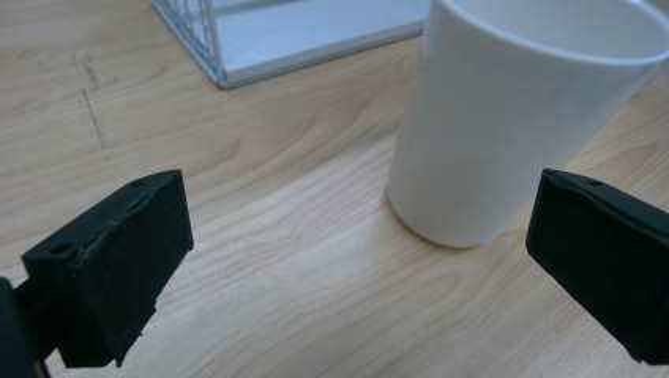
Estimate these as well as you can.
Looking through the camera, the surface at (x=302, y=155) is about 20.2 centimeters away.
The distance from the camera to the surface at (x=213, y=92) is 23.2 centimeters.
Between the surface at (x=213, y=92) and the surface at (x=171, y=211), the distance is 17.6 centimeters.
